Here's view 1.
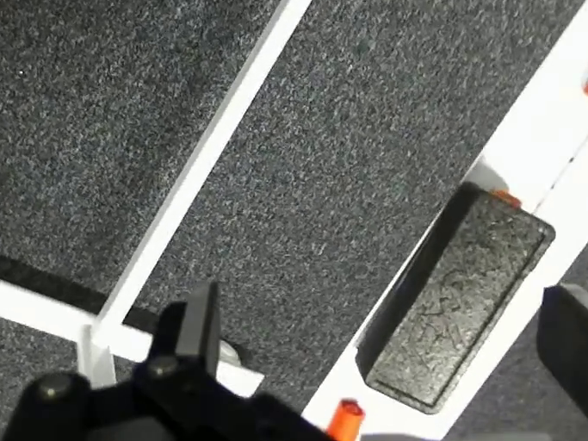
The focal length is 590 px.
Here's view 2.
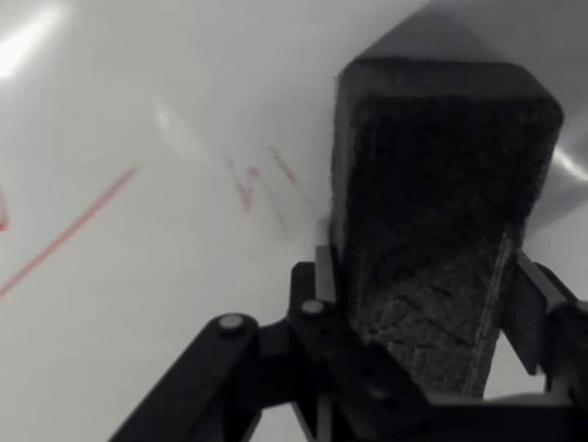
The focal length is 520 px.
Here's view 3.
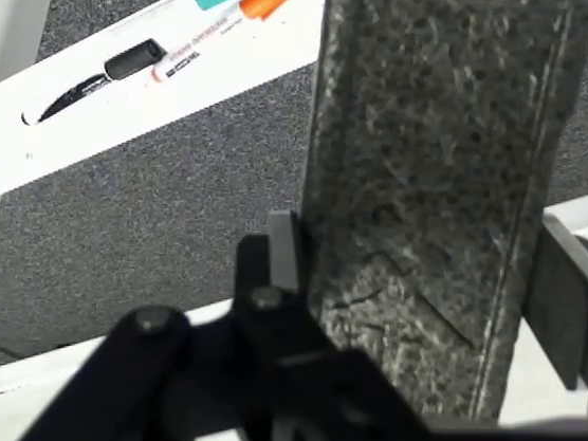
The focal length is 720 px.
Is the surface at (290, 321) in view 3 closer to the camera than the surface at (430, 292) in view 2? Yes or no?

yes

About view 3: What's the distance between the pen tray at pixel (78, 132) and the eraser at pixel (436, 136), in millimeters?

487 mm

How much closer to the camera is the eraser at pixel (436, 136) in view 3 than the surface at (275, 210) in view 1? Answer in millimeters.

1046 mm

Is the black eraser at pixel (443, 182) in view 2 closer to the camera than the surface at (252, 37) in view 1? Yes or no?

yes

